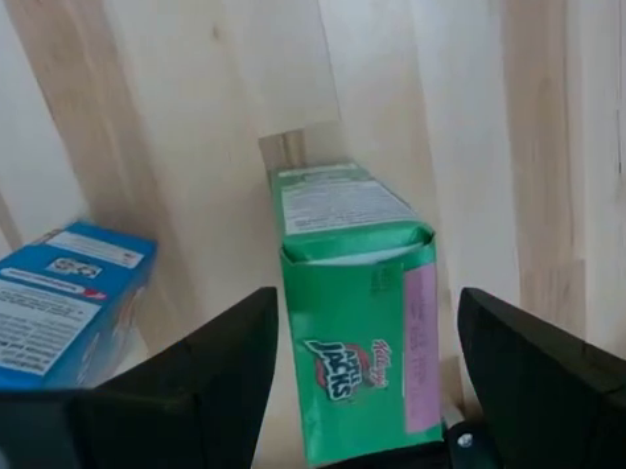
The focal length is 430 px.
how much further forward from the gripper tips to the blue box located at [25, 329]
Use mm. 13 mm
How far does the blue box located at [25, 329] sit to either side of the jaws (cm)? left by 10 cm
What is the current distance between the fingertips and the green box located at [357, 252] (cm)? 2 cm
